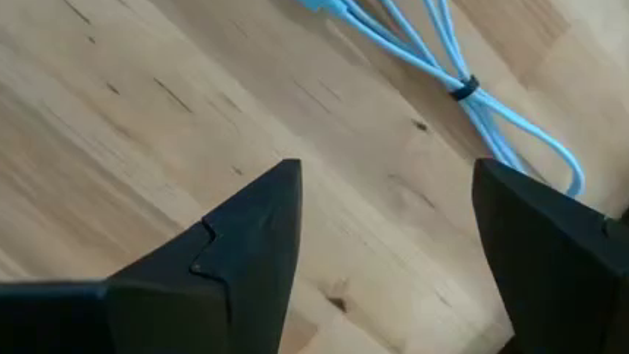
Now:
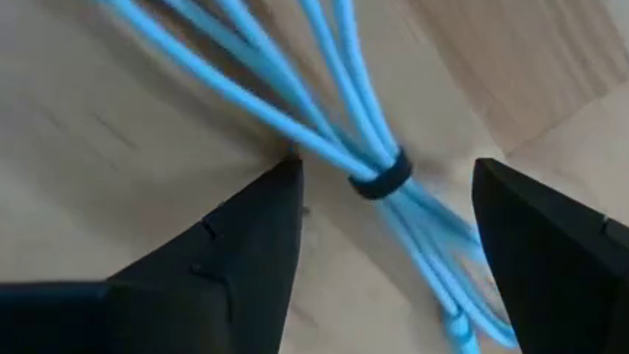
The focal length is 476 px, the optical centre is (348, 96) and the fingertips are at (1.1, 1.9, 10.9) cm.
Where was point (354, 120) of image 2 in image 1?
[450, 58]
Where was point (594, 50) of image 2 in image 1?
[546, 17]
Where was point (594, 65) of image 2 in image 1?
[548, 24]
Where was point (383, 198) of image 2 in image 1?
[464, 98]
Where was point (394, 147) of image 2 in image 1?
[469, 72]
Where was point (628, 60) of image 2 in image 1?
[563, 20]
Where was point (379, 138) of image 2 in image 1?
[462, 67]
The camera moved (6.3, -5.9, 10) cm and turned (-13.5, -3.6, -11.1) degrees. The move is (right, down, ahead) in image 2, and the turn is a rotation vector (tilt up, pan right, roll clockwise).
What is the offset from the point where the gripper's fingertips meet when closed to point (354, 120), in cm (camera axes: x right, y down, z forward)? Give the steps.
Same point in image 1: (450, 58)
Lens distortion: small
Without the rotation = (450, 58) rotated by (13.5, 3.6, 11.1) degrees = (504, -35)
Disparity in y = -35 - 120 = -155 px
Pixels from centre = -35 - 96 = -131 px
Depth = (focal length * move down - pixels from centre * move ahead) / disparity = (476 * (-5.9) - (-131) * 10) / (-155) = (-2808.4 - (-1310)) / (-155) = -1498.4 / (-155) = 9.7 cm
Right of the camera = (x - centre x) * depth / focal length = (354 - 348) * 9.7 / 476 = 0.1 cm
Down from the camera = (y - centre y) * depth / focal length = (120 - 96) * 9.7 / 476 = 0.5 cm
Offset = (right, down, depth) - fingertips = (0.1, 0.5, 9.7) - (1.1, 1.9, 10.9) = (-1.0, -1.4, -1.2) cm
Between the fingers? maybe
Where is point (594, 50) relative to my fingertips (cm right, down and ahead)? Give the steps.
Same point in image 1: (546, 17)
Lens distortion: small
Without the rotation = (546, 17) rotated by (13.5, 3.6, 11.1) degrees = (620, -61)
Disparity in y = -61 - 50 = -111 px
Pixels from centre = -61 - 96 = -157 px
Depth = (focal length * move down - pixels from centre * move ahead) / disparity = (476 * (-5.9) - (-157) * 10) / (-111) = (-2808.4 - (-1570)) / (-111) = -1238.4 / (-111) = 11.2 cm
Right of the camera = (x - centre x) * depth / focal length = (594 - 348) * 11.2 / 476 = 5.8 cm
Down from the camera = (y - centre y) * depth / focal length = (50 - 96) * 11.2 / 476 = -1.1 cm
Offset = (right, down, depth) - fingertips = (5.8, -1.1, 11.2) - (1.1, 1.9, 10.9) = (4.7, -3.0, 0.3) cm
Between the fingers? no
